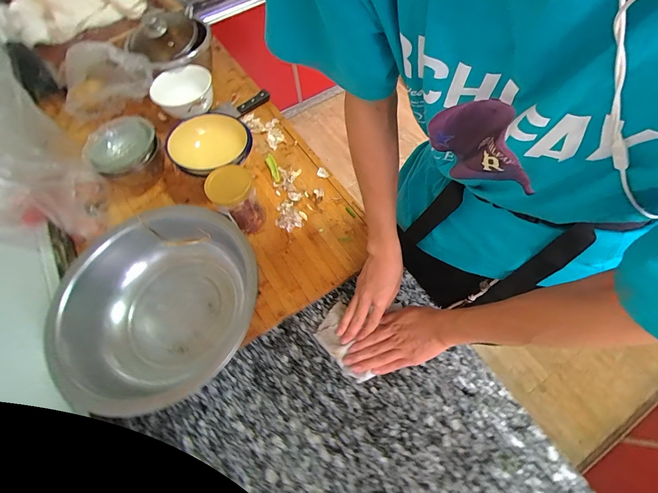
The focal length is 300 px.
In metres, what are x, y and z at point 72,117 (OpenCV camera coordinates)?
(-0.651, -0.327, 0.772)

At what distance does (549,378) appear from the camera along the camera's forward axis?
1.136 metres

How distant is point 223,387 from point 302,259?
0.271m

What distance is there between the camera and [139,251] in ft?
1.918

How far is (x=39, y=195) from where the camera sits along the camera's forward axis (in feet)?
1.705

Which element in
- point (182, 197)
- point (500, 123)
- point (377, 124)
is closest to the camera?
point (500, 123)

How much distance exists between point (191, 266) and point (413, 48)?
534 millimetres

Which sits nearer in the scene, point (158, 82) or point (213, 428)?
point (213, 428)

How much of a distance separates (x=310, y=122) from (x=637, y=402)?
1834 mm

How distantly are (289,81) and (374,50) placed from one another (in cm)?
152.9

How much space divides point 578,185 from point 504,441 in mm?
426

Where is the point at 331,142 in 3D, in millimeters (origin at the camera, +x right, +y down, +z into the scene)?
(12, -579, 1686)

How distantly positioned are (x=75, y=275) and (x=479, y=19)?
0.656 metres

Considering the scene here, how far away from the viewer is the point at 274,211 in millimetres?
662

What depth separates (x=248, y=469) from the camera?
1.581 feet

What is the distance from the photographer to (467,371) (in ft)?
1.712

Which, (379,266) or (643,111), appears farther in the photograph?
(379,266)

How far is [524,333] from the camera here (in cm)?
35.0

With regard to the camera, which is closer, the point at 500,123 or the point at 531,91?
the point at 531,91

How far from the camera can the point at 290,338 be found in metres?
0.567

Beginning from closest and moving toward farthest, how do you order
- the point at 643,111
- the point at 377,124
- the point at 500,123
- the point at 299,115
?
the point at 643,111 < the point at 500,123 < the point at 377,124 < the point at 299,115

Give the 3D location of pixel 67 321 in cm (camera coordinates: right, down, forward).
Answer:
(-42.1, 12.1, 49.1)

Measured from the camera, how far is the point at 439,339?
46.8cm
